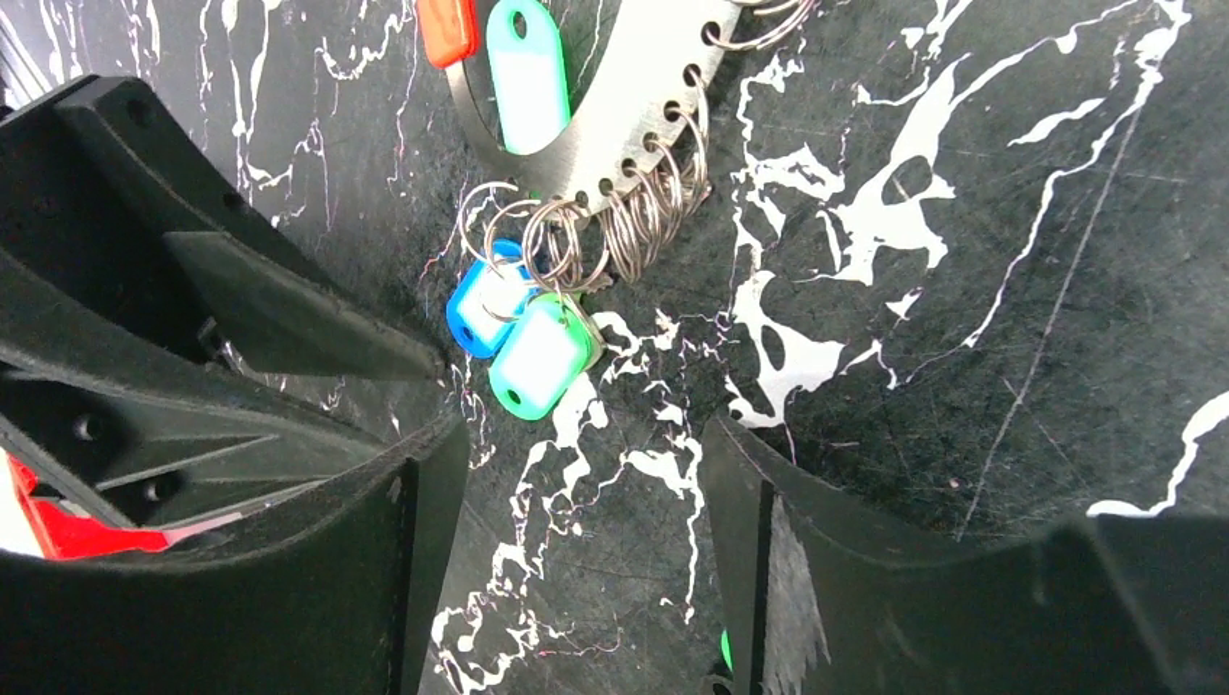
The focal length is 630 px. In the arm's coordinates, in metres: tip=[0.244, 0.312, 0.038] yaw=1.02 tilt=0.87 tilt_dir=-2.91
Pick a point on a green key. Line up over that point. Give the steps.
Green key: pixel (552, 348)
Where the gripper would land: (641, 400)
Error right in the image ~ -0.024 m
Error up in the image ~ 0.012 m
Image right, in the arm's axes = (cos(yaw), sin(yaw)) = (cos(1.02), sin(1.02)) = (0.523, 0.852)
Image up, in the arm's axes = (-sin(yaw), cos(yaw)) = (-0.852, 0.523)
Move = error right * image right + error up * image up = -0.024 * (0.523, 0.852) + 0.012 * (-0.852, 0.523) = (-0.023, -0.014) m
New position = tip + move = (0.244, 0.312) + (-0.023, -0.014) = (0.221, 0.298) m
Length of the move = sqrt((-0.023)**2 + (-0.014)**2) = 0.027 m
Lined up already (within 0.02 m)? 0.027 >= 0.02, so no
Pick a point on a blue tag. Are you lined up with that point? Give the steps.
Blue tag: pixel (493, 293)
Where the gripper would land: (641, 400)
Error right in the image ~ -0.049 m
Error up in the image ~ 0.024 m
Image right, in the arm's axes = (cos(yaw), sin(yaw)) = (cos(1.02), sin(1.02)) = (0.523, 0.852)
Image up, in the arm's axes = (-sin(yaw), cos(yaw)) = (-0.852, 0.523)
Move = error right * image right + error up * image up = -0.049 * (0.523, 0.852) + 0.024 * (-0.852, 0.523) = (-0.046, -0.029) m
New position = tip + move = (0.244, 0.312) + (-0.046, -0.029) = (0.198, 0.283) m
Length of the move = sqrt((-0.046)**2 + (-0.029)**2) = 0.054 m
Lined up (within 0.02 m)? 0.054 >= 0.02, so no
